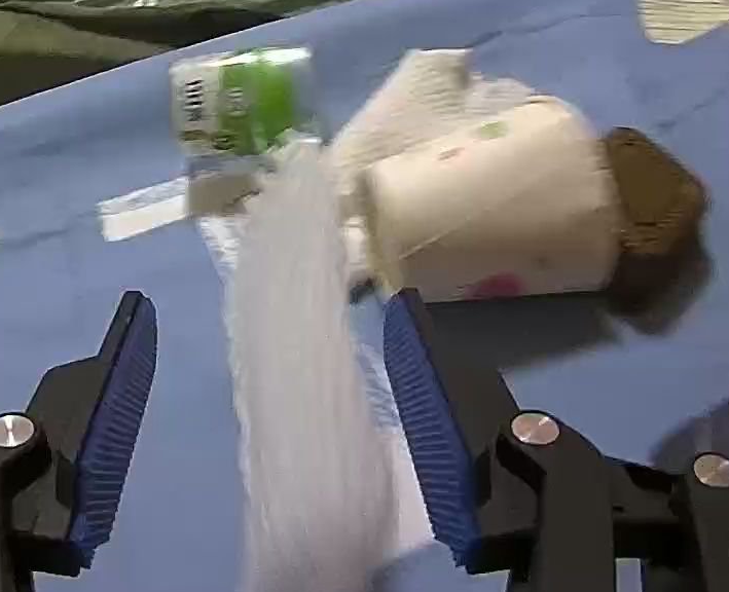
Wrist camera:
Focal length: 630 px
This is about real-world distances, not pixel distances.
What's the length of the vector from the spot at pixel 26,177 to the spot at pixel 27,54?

70.0 cm

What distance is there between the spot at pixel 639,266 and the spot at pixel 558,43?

16.7 cm

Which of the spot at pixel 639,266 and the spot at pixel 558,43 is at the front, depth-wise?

the spot at pixel 639,266

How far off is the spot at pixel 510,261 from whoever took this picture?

22.1 cm

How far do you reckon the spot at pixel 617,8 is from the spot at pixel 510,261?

23.4 cm

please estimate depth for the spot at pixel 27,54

82.3 cm

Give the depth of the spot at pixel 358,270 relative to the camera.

25.4 cm

